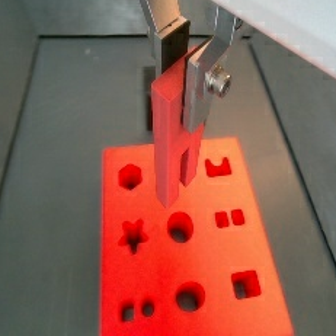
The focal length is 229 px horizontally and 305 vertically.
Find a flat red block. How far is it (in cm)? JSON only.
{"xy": [205, 277], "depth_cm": 29.2}
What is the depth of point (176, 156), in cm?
15.8
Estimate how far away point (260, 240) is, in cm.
32.1
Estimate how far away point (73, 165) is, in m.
0.405
